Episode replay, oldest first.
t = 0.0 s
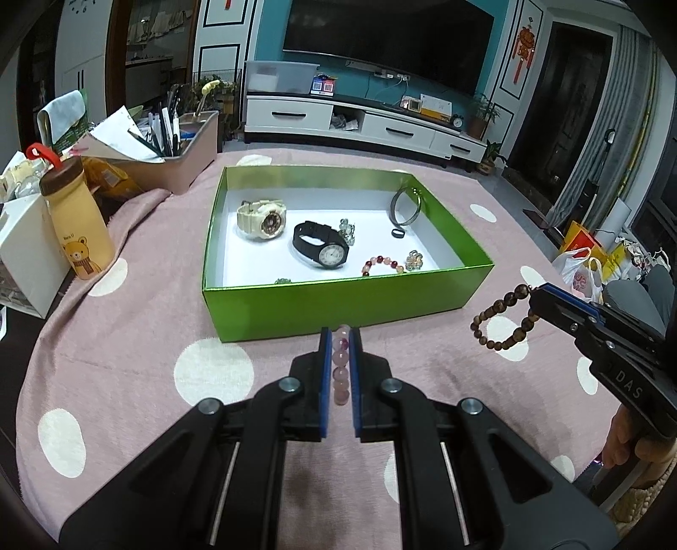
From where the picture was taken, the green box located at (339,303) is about 207 mm away.
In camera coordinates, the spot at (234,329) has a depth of 198 mm.
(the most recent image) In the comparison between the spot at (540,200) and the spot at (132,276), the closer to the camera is the spot at (132,276).
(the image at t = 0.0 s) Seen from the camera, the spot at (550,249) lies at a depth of 1466 mm.
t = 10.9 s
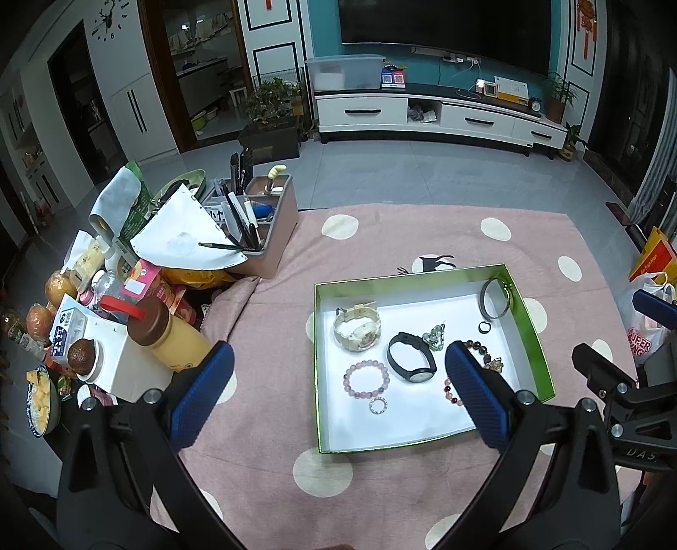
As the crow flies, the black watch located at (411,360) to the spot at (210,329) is 302 mm.
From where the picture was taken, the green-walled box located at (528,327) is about 267 mm away.
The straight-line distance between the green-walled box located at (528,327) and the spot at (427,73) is 1982 mm.
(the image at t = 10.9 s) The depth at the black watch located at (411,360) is 325 mm.
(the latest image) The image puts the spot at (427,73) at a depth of 1454 mm.
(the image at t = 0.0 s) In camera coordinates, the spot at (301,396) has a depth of 78 mm.
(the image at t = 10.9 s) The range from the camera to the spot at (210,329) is 364 mm.
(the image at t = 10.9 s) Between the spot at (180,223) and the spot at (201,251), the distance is 94 mm.
